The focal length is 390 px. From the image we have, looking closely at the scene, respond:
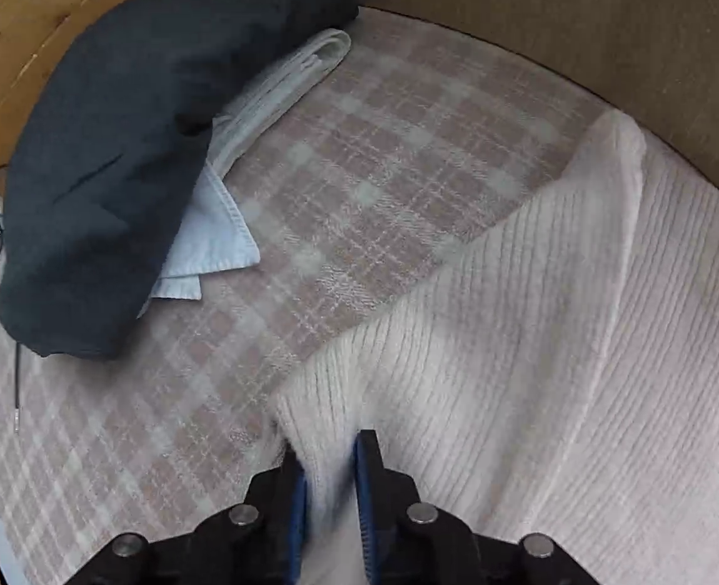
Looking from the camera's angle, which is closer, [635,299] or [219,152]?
[635,299]

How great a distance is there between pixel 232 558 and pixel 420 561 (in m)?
0.037

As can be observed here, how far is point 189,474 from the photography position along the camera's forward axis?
156 mm

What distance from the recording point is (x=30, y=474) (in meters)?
0.194

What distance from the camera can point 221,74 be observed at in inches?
6.13

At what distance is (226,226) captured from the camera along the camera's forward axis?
0.573 ft

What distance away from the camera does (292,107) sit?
20.1 centimetres

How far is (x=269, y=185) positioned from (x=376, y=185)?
5.7cm

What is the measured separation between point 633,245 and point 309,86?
18.2 cm

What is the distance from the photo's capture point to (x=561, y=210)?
0.431 feet

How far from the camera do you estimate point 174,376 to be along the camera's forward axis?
173mm

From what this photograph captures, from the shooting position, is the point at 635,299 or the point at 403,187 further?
the point at 403,187

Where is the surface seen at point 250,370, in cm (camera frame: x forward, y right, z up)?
(16.2, -4.8, -3.3)

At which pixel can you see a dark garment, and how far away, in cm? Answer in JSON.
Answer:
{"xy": [144, 142], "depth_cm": 14.3}

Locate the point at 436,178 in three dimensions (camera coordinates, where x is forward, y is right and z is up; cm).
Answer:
(16.3, 3.4, 5.0)

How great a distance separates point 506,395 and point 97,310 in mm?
181

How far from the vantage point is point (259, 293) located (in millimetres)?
171
